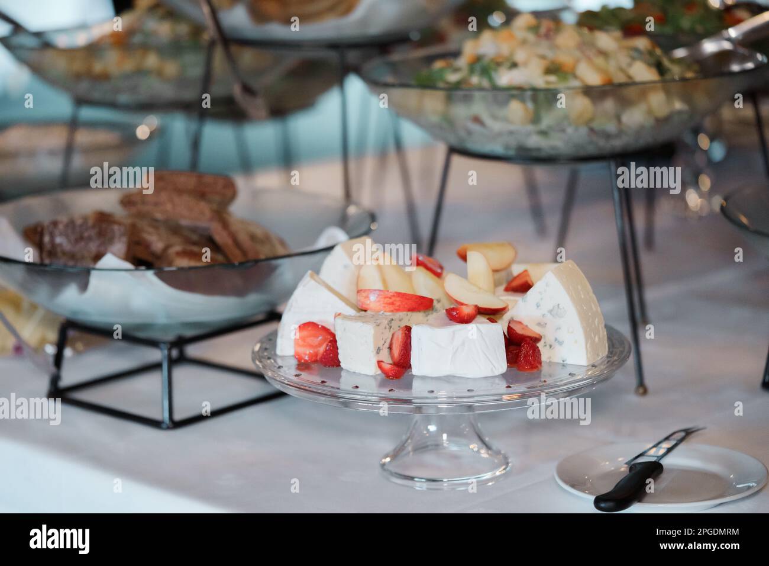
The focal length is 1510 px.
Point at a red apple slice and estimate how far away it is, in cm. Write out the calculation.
Pixel: (391, 301)
Edges: (358, 298), (431, 304)
Size in pixels = √((431 - 358)² + (304 - 298)²) = 73 px
Real size ≈ 6.2 cm
Distance from the camera = focal length × real size / size in pixels = 1510 × 6.2 / 73 = 128.2 cm
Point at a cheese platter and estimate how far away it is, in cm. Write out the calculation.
Pixel: (440, 347)
Edges: (252, 353), (627, 347)
Size in pixels = √((627 - 252)² + (353 - 347)²) = 375 px
Real size ≈ 31.2 cm
Distance from the camera = focal length × real size / size in pixels = 1510 × 31.2 / 375 = 125.6 cm
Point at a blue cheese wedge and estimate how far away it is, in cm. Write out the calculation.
Pixel: (564, 317)
Edges: (543, 275), (588, 364)
Size in pixels = √((588 - 543)² + (364 - 275)²) = 100 px
Real size ≈ 8.3 cm
Distance from the camera = focal length × real size / size in pixels = 1510 × 8.3 / 100 = 125.3 cm
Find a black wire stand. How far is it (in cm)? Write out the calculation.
Pixel: (165, 369)
Edges: (50, 380), (281, 392)
Size in pixels = √((281 - 50)² + (392 - 380)²) = 231 px
Real size ≈ 22.7 cm
Distance from the camera = focal length × real size / size in pixels = 1510 × 22.7 / 231 = 148.4 cm
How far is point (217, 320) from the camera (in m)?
1.468
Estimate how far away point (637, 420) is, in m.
1.445
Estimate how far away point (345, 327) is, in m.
1.245
